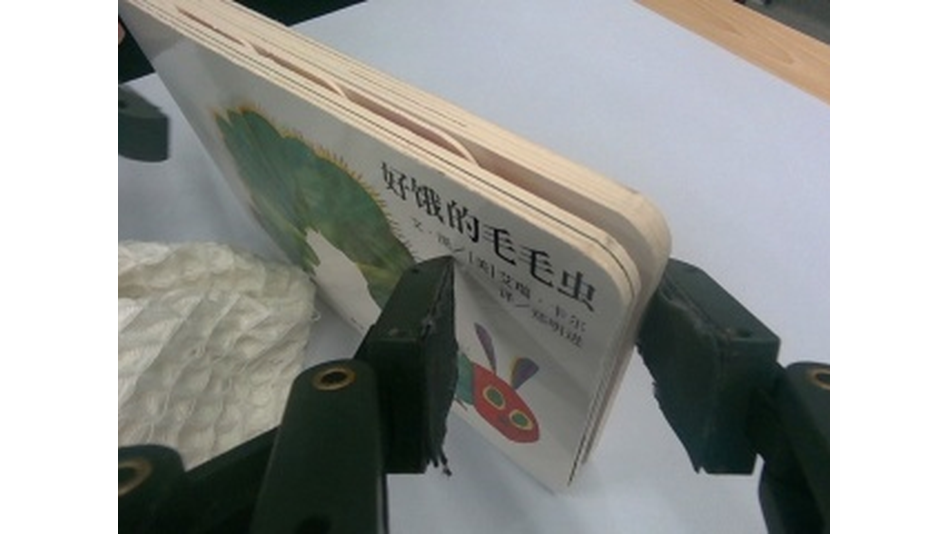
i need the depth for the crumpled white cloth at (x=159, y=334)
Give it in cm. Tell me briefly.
Roughly 15 cm.
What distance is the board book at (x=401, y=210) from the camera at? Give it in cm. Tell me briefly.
10 cm.
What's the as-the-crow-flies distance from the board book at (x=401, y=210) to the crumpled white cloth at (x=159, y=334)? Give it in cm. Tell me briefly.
Close to 10 cm.
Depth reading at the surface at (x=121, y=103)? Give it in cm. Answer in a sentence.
I'd estimate 16 cm.
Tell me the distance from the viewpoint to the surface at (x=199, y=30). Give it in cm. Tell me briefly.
Somewhere near 11 cm.
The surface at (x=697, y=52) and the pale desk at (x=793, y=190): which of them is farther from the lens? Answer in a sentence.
It's the surface at (x=697, y=52).
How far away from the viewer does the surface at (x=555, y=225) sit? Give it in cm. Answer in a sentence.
Its depth is about 7 cm.
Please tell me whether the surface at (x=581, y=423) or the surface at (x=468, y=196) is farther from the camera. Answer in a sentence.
The surface at (x=581, y=423) is further.
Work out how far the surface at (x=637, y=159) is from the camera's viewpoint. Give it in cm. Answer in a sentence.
I'd estimate 27 cm.
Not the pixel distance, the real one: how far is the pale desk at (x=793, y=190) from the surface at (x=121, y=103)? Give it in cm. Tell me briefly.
Around 29 cm.
